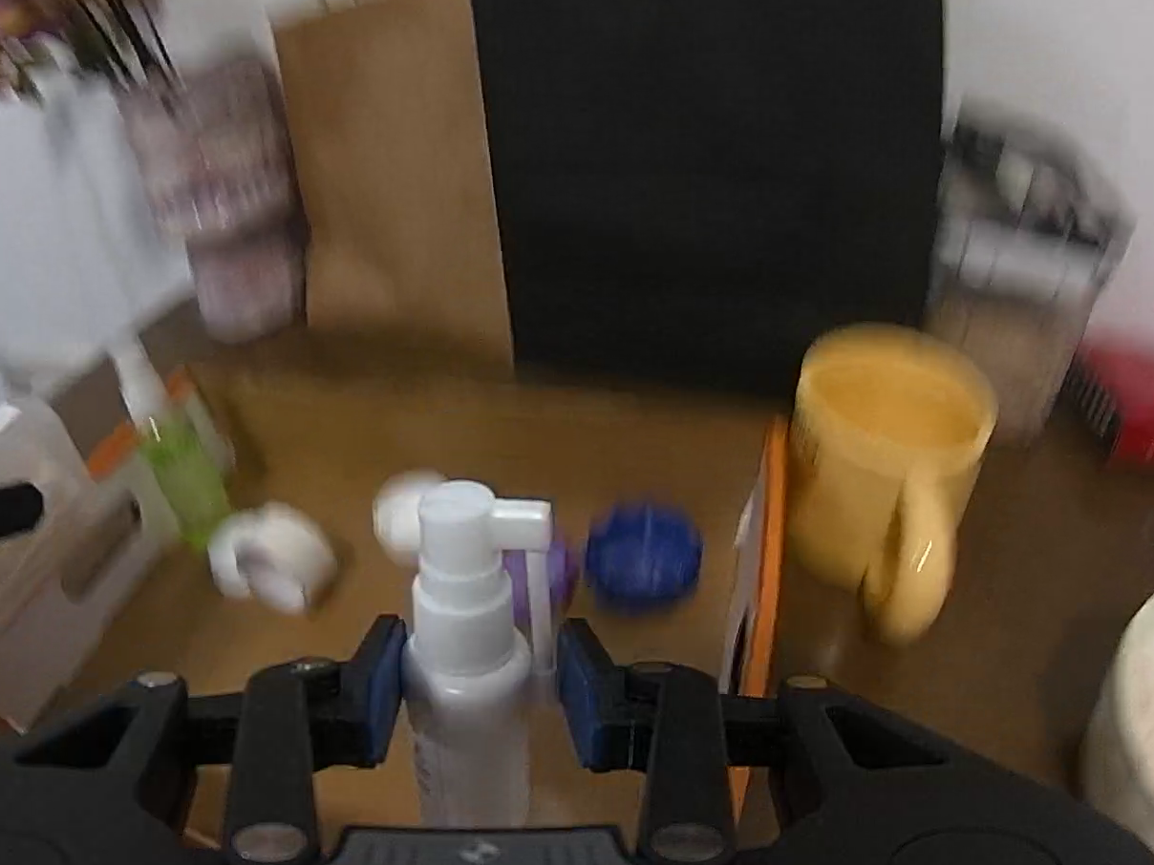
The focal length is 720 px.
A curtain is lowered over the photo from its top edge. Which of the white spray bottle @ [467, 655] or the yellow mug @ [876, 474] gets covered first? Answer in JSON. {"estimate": "the yellow mug"}
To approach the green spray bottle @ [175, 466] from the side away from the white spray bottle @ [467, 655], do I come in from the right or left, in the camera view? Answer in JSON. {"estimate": "left"}
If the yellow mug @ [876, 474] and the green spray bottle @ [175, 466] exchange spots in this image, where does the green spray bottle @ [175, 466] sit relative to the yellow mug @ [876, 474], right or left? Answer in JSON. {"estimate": "right"}
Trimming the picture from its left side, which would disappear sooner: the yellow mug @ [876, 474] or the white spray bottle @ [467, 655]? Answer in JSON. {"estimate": "the white spray bottle"}
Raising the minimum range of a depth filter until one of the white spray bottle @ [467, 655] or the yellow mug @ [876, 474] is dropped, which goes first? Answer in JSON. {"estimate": "the white spray bottle"}
